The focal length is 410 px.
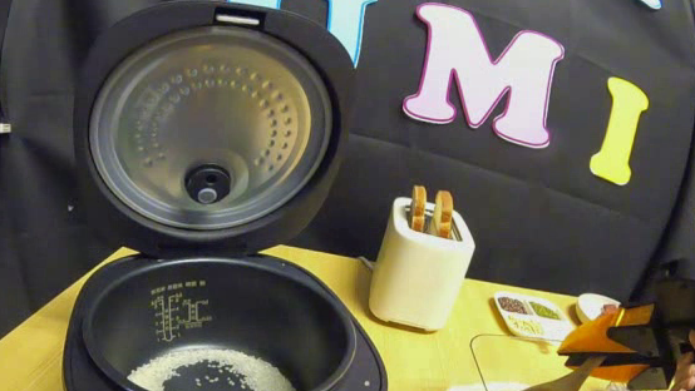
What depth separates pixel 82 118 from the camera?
0.256m

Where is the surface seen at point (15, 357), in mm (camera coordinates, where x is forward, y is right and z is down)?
(299, -364, 202)

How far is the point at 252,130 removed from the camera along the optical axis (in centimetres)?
34.0

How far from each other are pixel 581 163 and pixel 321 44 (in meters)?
0.842

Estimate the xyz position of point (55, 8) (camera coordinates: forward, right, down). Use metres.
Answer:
(0.670, -0.637, -0.549)

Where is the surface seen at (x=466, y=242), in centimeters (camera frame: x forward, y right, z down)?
(57.7, 17.9, 7.3)

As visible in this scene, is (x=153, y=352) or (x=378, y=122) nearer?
(x=153, y=352)

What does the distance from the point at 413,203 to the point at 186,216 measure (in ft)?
1.244

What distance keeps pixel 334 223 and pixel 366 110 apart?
0.277 m

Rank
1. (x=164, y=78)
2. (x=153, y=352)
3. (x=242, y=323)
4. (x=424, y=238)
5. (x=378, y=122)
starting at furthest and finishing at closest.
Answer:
(x=378, y=122) > (x=424, y=238) > (x=242, y=323) > (x=153, y=352) > (x=164, y=78)

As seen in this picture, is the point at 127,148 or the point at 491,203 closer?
the point at 127,148

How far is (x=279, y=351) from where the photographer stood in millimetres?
366

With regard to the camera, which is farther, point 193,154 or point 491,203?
point 491,203

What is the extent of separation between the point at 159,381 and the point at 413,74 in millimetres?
768

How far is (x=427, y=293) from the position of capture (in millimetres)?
571

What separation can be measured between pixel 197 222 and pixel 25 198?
2.289 ft

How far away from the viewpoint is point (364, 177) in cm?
83.9

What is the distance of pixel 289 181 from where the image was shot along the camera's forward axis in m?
0.379

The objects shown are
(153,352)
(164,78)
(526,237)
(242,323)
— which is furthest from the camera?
(526,237)

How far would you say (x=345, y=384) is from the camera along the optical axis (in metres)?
0.243

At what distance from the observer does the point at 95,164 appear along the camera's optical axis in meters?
0.284

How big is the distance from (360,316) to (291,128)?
0.384 m

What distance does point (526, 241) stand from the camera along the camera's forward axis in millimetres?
904
